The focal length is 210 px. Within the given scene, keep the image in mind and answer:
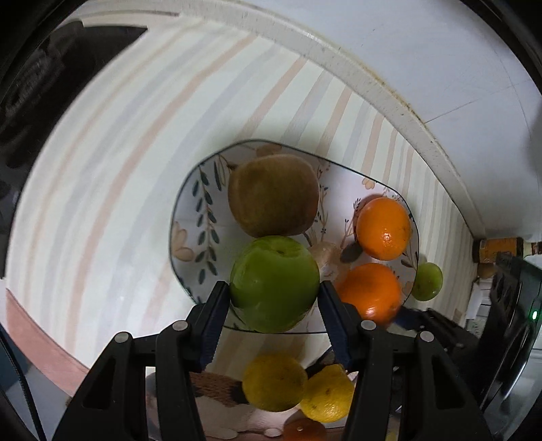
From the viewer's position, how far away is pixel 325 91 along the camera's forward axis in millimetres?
226

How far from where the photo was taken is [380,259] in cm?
18.9

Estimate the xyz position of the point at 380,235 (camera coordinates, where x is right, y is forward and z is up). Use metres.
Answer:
(0.099, 0.174, -0.005)

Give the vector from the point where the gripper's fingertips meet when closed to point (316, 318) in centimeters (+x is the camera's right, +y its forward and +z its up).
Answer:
(4.1, 4.8, -4.7)

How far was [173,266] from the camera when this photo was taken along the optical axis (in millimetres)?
135

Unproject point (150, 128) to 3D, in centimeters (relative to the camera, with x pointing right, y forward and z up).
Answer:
(-11.8, 15.9, 9.8)

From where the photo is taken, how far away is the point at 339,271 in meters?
0.20

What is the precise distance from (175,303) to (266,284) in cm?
10.7

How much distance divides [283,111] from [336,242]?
0.502 feet

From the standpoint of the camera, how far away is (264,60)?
0.20 metres

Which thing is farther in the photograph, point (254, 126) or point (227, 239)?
point (254, 126)

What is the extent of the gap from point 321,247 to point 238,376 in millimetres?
157

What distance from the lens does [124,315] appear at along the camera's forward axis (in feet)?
0.47

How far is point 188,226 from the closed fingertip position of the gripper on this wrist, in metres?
0.08

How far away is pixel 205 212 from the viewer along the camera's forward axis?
0.16 metres

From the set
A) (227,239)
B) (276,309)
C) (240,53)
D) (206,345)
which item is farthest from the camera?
(240,53)

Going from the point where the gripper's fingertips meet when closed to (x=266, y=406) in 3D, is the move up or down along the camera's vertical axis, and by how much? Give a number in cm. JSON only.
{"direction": "down", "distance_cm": 10.9}

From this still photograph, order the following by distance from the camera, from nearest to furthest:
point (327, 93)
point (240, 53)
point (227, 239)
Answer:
point (227, 239) → point (240, 53) → point (327, 93)

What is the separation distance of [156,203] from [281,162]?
0.372 ft

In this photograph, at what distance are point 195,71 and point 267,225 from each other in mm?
201

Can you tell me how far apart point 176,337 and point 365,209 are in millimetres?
188

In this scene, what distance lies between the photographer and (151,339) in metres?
0.07

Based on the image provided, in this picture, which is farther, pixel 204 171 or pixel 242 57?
pixel 242 57

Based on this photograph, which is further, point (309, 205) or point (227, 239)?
point (227, 239)

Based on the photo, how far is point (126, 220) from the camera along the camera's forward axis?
15.0 cm

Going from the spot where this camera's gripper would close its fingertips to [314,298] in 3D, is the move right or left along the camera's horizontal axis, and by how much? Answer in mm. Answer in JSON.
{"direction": "right", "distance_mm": 24}

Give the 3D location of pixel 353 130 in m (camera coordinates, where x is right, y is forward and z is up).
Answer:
(0.106, 0.235, 0.130)
